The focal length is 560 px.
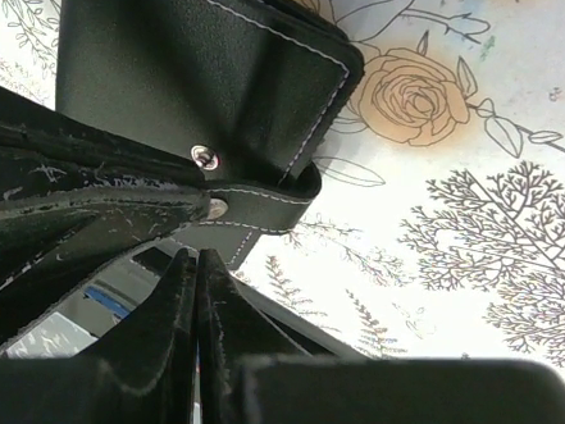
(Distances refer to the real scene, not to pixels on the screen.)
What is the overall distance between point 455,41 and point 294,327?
14.6 centimetres

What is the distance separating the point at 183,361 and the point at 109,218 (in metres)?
0.056

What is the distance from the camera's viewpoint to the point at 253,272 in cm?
21.7

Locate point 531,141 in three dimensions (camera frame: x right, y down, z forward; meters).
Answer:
(0.054, -0.016, 0.130)

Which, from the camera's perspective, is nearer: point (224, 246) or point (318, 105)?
point (318, 105)

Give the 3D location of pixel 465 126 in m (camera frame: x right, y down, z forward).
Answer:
(0.041, -0.020, 0.133)

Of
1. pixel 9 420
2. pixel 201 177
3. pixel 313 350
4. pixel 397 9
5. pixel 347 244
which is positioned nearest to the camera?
pixel 9 420

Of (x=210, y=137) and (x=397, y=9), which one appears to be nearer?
(x=397, y=9)

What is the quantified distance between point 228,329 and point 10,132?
5.6cm

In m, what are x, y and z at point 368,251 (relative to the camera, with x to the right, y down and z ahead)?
(0.026, 0.012, 0.180)

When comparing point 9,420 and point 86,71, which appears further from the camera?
point 86,71

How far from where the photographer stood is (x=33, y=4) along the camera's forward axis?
0.527 feet

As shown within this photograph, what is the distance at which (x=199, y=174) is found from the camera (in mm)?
141

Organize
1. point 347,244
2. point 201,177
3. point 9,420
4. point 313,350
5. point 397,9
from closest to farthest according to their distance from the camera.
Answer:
point 9,420 < point 397,9 < point 201,177 < point 347,244 < point 313,350

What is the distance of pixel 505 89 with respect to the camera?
0.405ft

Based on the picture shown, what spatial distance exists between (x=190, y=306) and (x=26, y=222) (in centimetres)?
3.8

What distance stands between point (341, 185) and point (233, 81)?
0.049 metres

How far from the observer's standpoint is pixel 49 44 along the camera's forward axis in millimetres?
171

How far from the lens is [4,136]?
0.325 feet

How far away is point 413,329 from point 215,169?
0.093 m

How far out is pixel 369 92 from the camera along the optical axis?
0.137 m

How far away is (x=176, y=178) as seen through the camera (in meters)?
0.135

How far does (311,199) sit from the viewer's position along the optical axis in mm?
156
